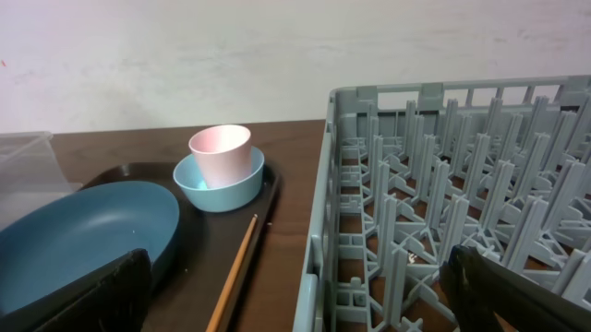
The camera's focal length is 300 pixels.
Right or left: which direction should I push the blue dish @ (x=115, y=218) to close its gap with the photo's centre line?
right

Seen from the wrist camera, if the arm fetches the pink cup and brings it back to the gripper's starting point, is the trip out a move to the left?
yes

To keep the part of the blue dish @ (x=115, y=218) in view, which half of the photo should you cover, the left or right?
right

